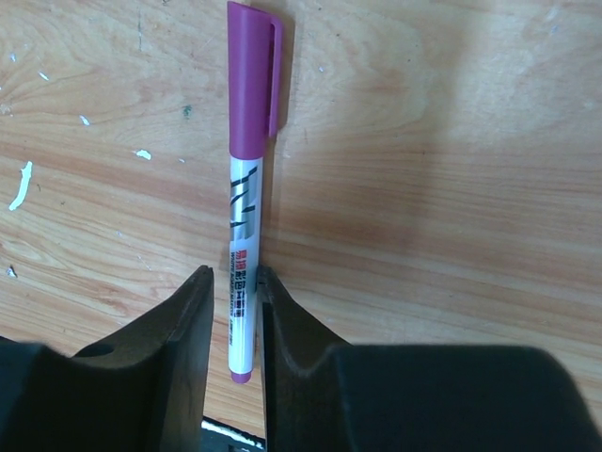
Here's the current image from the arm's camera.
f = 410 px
Prompt: whats the distance to the magenta cap at <254, 25> from the gripper fingers
No need to be exact. Tell me briefly.
Response: 0.08 metres in a straight line.

